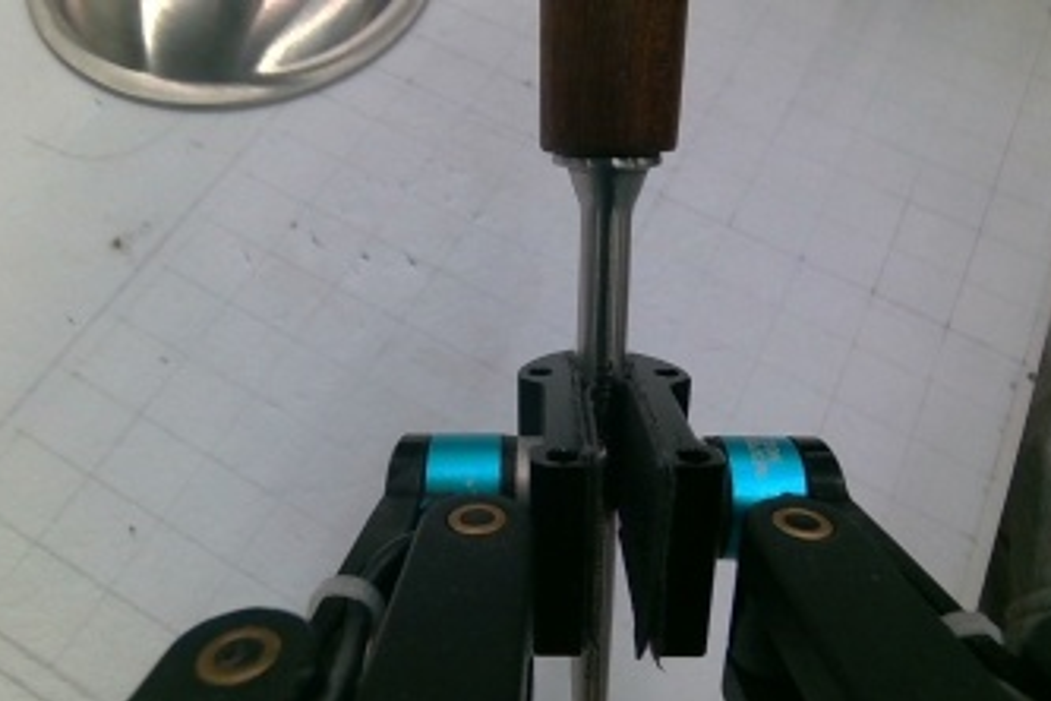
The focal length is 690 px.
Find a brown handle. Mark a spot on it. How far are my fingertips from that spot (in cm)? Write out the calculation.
Where the fingertips would meet: pixel (588, 424), depth ~ 11.4 cm
Brown handle: pixel (610, 39), depth ~ 8.0 cm
Ahead = object depth - fingertip depth = 8.0 - 11.4 = -3.4 cm
Right of the fingertips ~ 0.0 cm
Down from the fingertips ~ -4.7 cm
Distance = sqrt(ahead**2 + right**2 + down**2) = sqrt((-3.4)**2 + 0.0**2 + (-4.7)**2) = 5.8 cm
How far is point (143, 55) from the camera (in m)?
0.227
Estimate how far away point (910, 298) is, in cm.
20.7
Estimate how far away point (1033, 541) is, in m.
0.214
